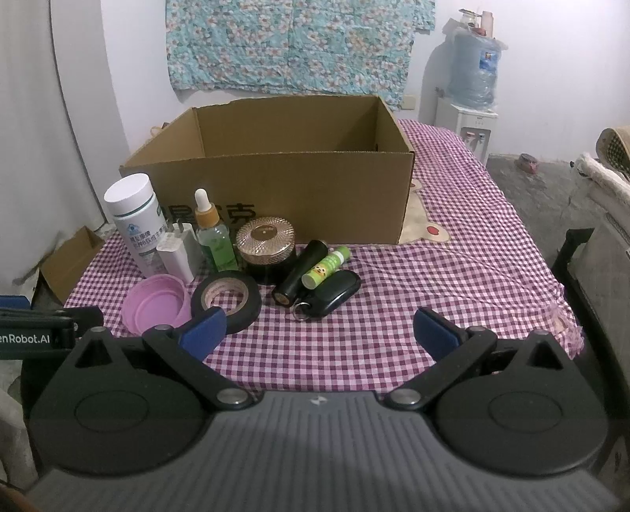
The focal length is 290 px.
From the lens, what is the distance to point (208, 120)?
17.87 inches

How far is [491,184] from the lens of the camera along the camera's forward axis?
0.456 m

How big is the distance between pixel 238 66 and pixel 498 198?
149.7 cm

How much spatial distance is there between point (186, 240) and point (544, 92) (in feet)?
6.973

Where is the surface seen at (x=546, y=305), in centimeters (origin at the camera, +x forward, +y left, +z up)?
(26.5, -26.6, -7.0)

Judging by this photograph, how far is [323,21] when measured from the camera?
1.204m

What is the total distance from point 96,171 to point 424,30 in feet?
6.003

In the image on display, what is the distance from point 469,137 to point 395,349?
152.6 cm

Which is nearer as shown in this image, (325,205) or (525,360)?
(525,360)

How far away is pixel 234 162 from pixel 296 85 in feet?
4.698

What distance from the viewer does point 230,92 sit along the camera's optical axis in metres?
1.443

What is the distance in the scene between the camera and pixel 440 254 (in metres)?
0.327

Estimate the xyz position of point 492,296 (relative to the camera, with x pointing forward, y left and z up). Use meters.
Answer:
(0.285, -0.192, -0.057)

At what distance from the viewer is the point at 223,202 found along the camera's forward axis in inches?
12.32

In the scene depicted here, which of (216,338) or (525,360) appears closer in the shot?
(525,360)

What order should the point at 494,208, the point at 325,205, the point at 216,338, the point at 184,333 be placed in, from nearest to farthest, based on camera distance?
1. the point at 184,333
2. the point at 216,338
3. the point at 325,205
4. the point at 494,208

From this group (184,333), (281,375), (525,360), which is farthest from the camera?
(281,375)

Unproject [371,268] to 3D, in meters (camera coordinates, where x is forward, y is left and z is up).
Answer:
(0.317, -0.054, -0.025)

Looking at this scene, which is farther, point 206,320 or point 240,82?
point 240,82

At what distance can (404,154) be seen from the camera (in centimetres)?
27.0

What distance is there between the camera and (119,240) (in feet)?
1.191

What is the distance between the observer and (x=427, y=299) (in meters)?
0.282

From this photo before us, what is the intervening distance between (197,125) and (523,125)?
1.958m
